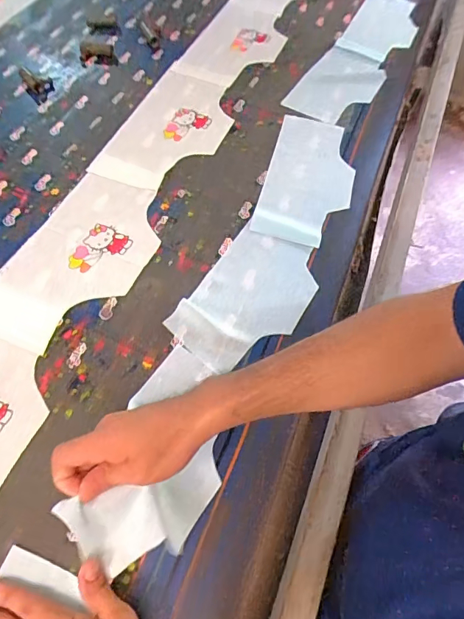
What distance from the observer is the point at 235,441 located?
471 mm

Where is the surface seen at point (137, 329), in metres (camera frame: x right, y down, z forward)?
(-0.123, 0.026, 0.549)

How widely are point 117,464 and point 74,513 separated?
55 millimetres

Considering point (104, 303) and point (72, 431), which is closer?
point (72, 431)

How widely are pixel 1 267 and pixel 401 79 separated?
2.691ft

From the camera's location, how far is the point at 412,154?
727 millimetres

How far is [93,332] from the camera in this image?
542 mm

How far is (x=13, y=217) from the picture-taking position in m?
0.639

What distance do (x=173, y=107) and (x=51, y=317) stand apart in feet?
1.607

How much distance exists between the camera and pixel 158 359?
526 mm

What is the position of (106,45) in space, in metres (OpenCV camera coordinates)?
(-0.268, -0.563, 0.904)

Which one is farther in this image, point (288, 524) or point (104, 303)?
point (104, 303)

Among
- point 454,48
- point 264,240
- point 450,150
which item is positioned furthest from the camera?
point 450,150

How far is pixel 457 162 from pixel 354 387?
2.343 metres

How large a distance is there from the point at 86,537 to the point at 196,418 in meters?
0.139

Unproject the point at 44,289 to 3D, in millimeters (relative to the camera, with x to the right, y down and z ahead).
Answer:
(-255, -28, 576)

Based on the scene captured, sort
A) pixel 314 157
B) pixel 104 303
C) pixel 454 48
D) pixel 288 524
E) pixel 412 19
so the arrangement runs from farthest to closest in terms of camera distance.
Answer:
1. pixel 412 19
2. pixel 454 48
3. pixel 314 157
4. pixel 104 303
5. pixel 288 524

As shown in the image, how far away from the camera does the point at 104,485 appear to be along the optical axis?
1.250 ft

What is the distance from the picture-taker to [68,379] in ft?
1.672

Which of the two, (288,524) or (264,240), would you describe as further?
(264,240)

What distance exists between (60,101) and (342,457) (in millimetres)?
781

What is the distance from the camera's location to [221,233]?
0.634 metres

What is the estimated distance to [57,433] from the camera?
1.555ft
